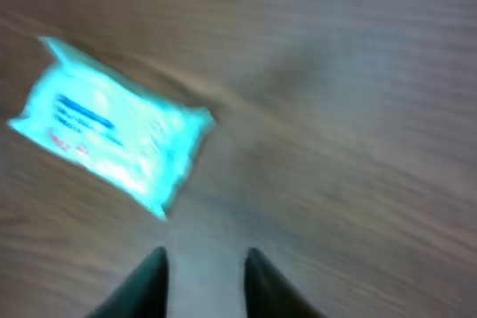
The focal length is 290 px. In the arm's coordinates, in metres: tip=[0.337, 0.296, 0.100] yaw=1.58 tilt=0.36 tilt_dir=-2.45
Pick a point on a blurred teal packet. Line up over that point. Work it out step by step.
Blurred teal packet: at (113, 123)
Spot straight below the gripper: (241, 186)
Offset right in the picture ≈ -0.082 m
Offset up in the picture ≈ 0.042 m
Picture right, in the arm's axes = (cos(yaw), sin(yaw)) = (cos(1.58), sin(1.58)) = (-0.009, 1.000)
Picture up, in the arm's axes = (-sin(yaw), cos(yaw)) = (-1.000, -0.009)
Move = offset right × picture right + offset up × picture up = -0.082 × (-0.009, 1.000) + 0.042 × (-1.000, -0.009) = (-0.041, -0.082) m
Goal = tip + move = (0.337, 0.296) + (-0.041, -0.082) = (0.296, 0.214) m
Length of the move = √((-0.041)² + (-0.082)²) = 0.092 m
Lined up before moving (within 0.02 m)? 0.092 ≥ 0.02, so no
